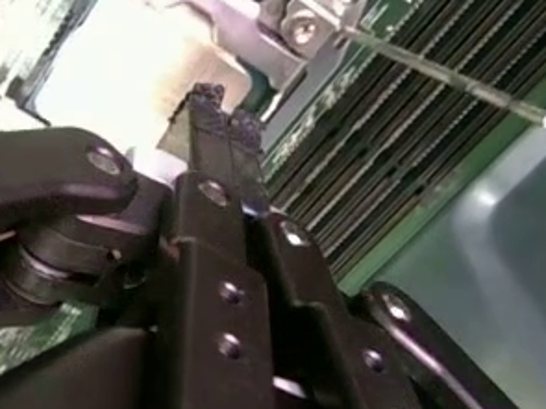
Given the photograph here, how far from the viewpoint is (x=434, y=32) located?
18.7 cm

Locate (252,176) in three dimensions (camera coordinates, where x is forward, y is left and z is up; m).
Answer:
(0.141, 0.004, 0.005)

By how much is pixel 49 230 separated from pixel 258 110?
9.5 cm

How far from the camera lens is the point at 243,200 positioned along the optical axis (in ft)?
0.422

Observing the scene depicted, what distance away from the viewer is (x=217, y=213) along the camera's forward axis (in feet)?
0.375

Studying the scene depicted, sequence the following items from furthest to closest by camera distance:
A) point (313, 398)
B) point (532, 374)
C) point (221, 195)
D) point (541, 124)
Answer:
1. point (541, 124)
2. point (532, 374)
3. point (221, 195)
4. point (313, 398)

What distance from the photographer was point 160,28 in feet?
0.561

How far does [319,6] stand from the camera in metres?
0.176

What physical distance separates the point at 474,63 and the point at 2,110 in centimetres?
11.9

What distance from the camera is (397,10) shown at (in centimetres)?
18.4

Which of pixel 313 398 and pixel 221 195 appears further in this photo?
pixel 221 195

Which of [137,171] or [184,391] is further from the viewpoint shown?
[137,171]

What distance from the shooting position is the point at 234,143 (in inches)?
5.88

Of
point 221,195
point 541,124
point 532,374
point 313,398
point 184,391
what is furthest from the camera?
point 541,124

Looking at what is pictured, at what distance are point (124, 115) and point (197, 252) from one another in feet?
0.301

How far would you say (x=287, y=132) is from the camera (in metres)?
0.197

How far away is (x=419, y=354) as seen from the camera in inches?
4.50

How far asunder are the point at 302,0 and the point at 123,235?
0.090 metres

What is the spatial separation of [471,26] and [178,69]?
71 mm

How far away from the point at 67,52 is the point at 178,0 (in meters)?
0.029

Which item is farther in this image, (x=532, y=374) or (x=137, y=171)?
(x=532, y=374)

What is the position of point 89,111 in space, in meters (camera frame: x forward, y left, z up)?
(0.179, 0.046, 0.023)

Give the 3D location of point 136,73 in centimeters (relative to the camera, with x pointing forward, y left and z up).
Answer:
(17.5, 3.3, 3.2)
